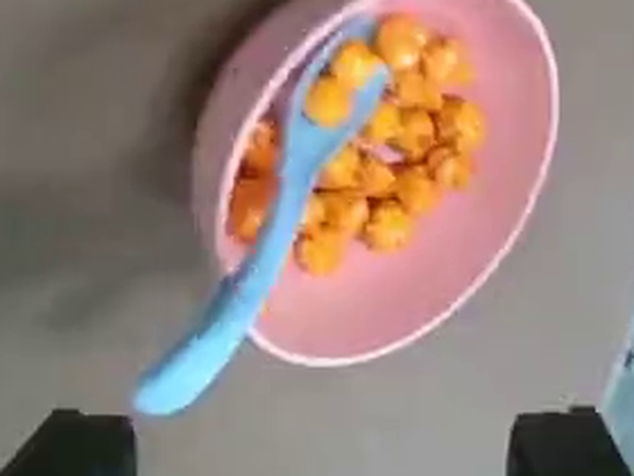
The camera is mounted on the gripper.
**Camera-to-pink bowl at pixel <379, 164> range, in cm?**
Seen from the camera, the pink bowl at pixel <379, 164> lies at a depth of 31.9 centimeters.

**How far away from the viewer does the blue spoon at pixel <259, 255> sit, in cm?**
The camera's distance to the blue spoon at pixel <259, 255> comes out to 25.4 centimeters.

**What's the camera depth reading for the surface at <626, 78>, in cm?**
The camera sees the surface at <626, 78> at a depth of 42.9 centimeters.

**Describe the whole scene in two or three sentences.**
A pink bowl holding a cluster of round, orange-yellow pieces sits on a plain grayish surface, with a light blue utensil resting across it and its handle hanging over the rim. Two dark gripper tips show at the bottom corners, and part of a pale blue object is visible at the right edge. The image is somewhat blurry.

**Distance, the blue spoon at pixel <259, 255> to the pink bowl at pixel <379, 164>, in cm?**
distance from the blue spoon at pixel <259, 255> to the pink bowl at pixel <379, 164> is roughly 8.3 centimeters

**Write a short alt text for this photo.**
A light blue spoon-like utensil rests in a pink bowl of round orange-yellow pieces on a gray surface.

